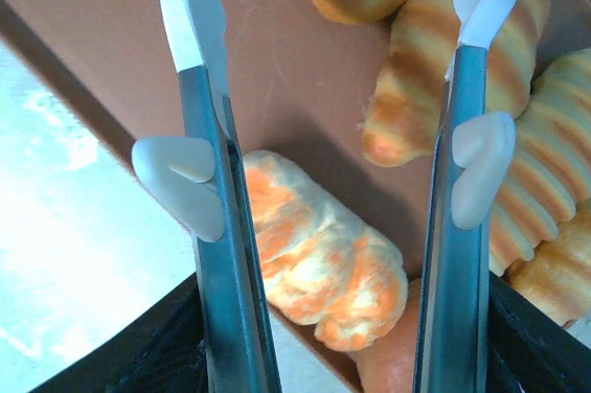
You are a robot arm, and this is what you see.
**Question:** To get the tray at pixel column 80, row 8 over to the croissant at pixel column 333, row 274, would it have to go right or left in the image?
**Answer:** right

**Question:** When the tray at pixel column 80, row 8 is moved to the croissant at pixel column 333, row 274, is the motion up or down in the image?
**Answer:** down

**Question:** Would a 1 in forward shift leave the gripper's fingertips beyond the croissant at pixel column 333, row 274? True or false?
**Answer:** false

